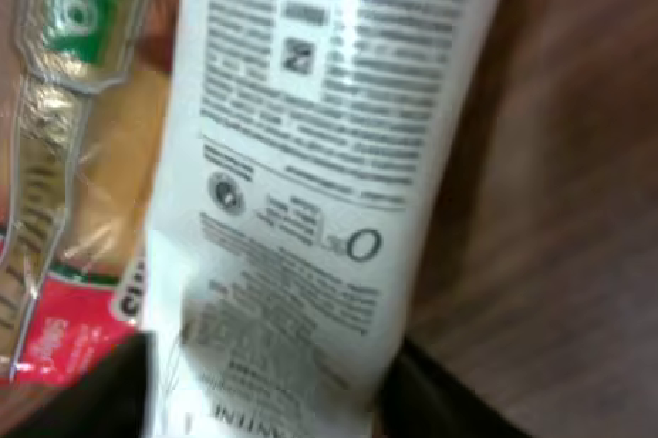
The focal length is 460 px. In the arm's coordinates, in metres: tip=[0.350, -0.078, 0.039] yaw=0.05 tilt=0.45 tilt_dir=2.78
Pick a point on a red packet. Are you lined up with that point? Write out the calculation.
Red packet: at (2, 319)
Spot straight below the gripper: (331, 270)
Error right in the picture ≈ -0.085 m
Error up in the picture ≈ -0.013 m
Picture right, in the arm's axes = (cos(yaw), sin(yaw)) = (cos(0.05), sin(0.05)) = (0.999, 0.050)
Picture up, in the arm's axes = (-sin(yaw), cos(yaw)) = (-0.050, 0.999)
Move = error right × picture right + error up × picture up = -0.085 × (0.999, 0.050) + (-0.013) × (-0.050, 0.999) = (-0.084, -0.017) m
Target = tip + move = (0.350, -0.078) + (-0.084, -0.017) = (0.266, -0.095) m
Length of the move = √((-0.084)² + (-0.017)²) = 0.086 m
Lined up (within 0.02 m)? 0.086 ≥ 0.02, so no
